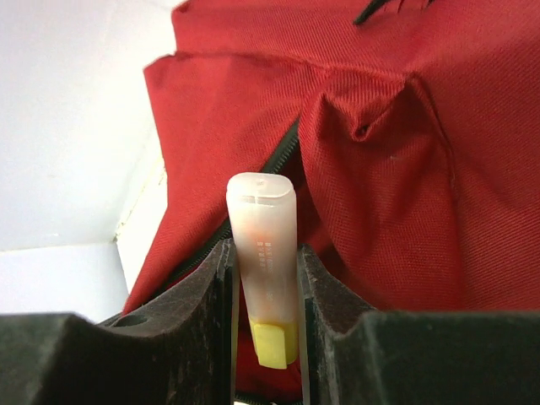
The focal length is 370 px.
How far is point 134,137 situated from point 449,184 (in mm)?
482

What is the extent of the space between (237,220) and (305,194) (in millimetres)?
40

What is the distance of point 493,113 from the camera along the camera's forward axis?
124 mm

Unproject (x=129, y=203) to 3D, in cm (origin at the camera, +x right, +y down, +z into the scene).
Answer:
(-24.6, 0.2, 65.0)

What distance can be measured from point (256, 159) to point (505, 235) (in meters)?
0.113

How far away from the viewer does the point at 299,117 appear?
146 mm

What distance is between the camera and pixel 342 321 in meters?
0.070

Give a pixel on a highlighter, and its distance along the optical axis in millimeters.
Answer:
(261, 211), 125 millimeters

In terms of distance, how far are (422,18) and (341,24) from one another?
0.035 metres

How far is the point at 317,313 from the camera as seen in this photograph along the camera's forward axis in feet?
0.253

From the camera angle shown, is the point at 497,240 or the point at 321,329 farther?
the point at 497,240

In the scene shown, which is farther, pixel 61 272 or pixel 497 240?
pixel 61 272

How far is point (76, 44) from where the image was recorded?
39.1 cm

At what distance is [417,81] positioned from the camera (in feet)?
0.424

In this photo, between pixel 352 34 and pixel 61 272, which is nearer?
pixel 352 34

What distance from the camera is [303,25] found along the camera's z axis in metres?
0.170

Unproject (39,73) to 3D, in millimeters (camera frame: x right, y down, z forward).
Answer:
(-251, -140, 403)

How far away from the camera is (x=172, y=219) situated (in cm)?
17.6
